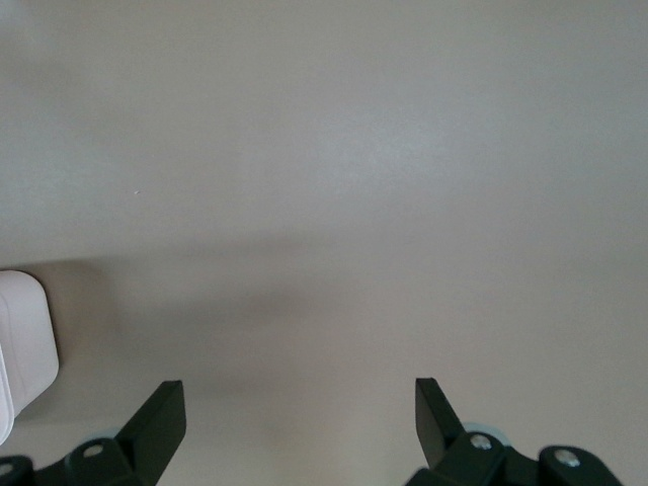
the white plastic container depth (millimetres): 541
